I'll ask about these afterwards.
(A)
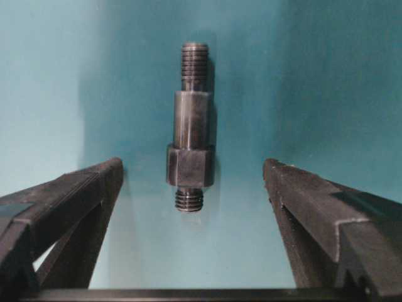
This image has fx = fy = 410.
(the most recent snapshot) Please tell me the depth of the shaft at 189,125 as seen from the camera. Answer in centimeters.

about 15.5 cm

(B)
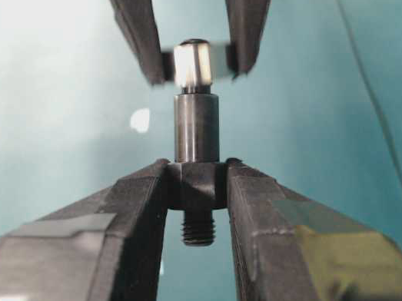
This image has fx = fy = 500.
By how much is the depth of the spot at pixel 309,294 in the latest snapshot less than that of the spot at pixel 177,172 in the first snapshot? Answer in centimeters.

8.9 cm

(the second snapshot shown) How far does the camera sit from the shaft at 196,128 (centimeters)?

about 15.7 cm

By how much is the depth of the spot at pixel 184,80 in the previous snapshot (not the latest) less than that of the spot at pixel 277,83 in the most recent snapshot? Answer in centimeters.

18.1 cm

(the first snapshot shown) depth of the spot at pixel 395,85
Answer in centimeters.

about 16.7 cm

